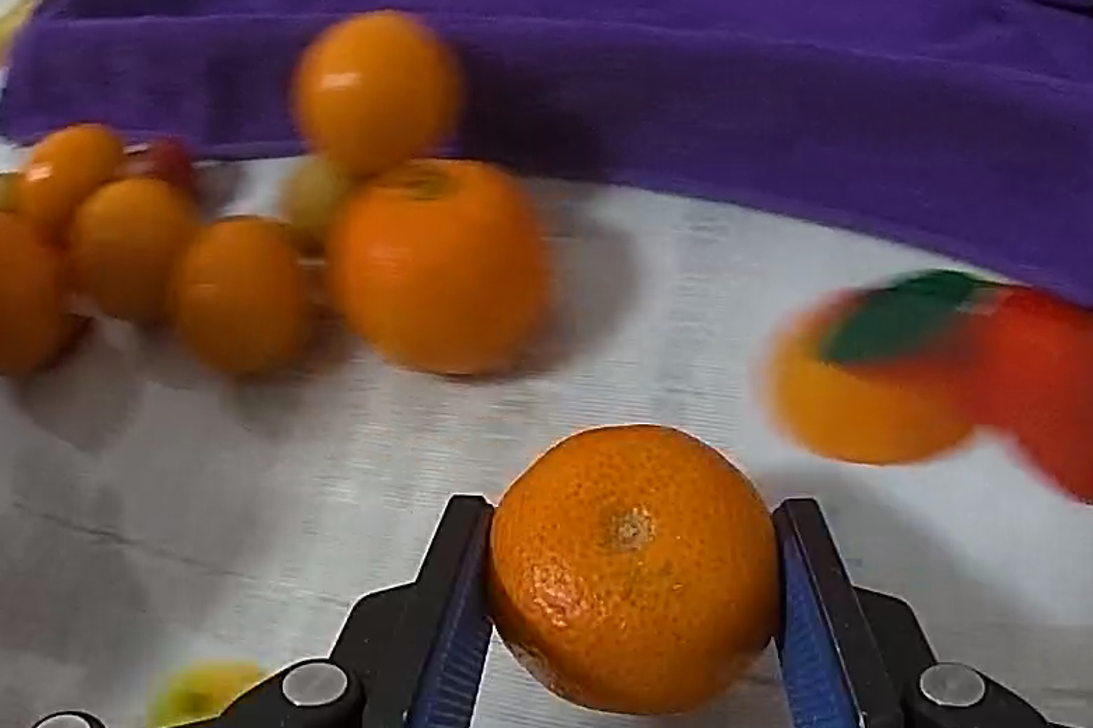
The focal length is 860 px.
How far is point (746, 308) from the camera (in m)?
0.172
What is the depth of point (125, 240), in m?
0.169
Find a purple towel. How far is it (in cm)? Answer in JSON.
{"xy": [883, 3], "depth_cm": 22.6}
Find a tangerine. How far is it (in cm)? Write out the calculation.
Location: (634, 552)
Edges: (489, 569), (777, 569)
Apparent size = 777 - 489 = 288 px
Real size ≈ 3.5 cm
Depth = focal length × real size / apparent size = 860 × 3.5 / 288 = 10.5 cm
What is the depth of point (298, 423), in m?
0.165
